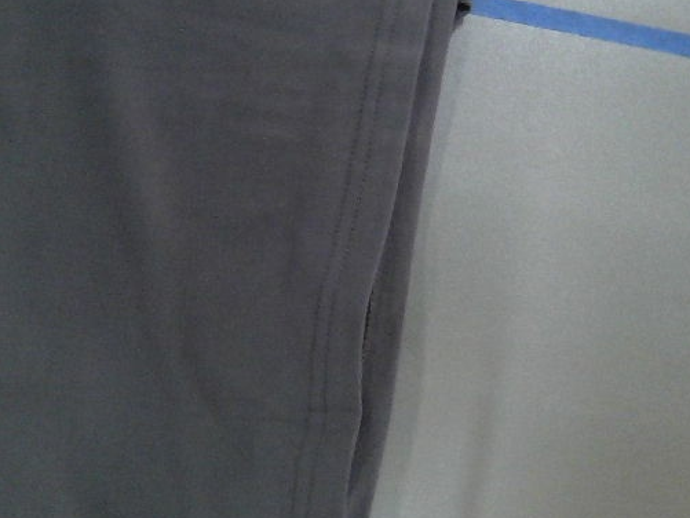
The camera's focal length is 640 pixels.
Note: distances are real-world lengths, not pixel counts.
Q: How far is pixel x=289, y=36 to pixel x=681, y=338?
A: Approx. 20.2 cm.
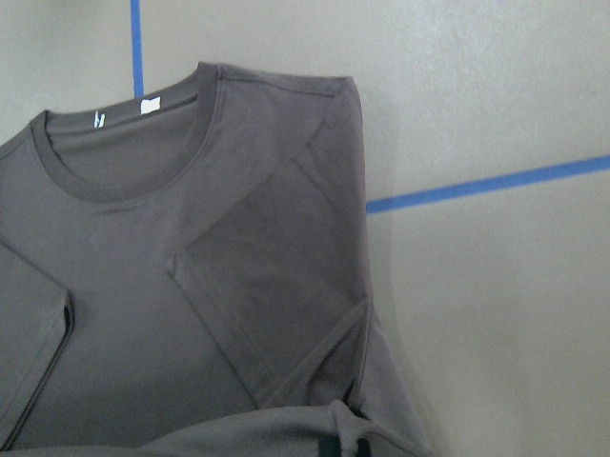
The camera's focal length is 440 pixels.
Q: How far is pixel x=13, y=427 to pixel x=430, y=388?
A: Approx. 34.3 cm.
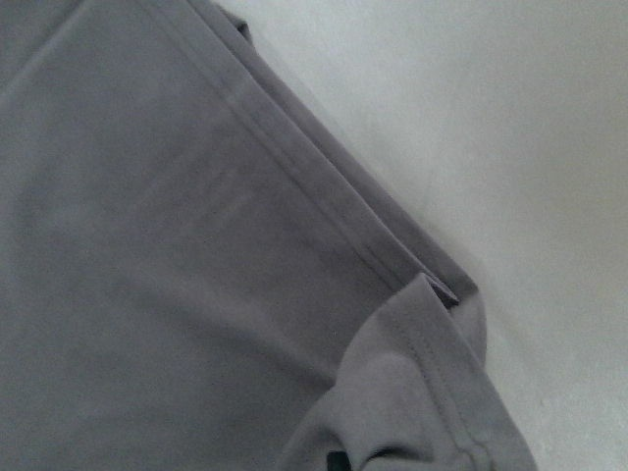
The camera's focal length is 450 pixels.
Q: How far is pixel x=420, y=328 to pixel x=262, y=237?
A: Approx. 10.6 cm.
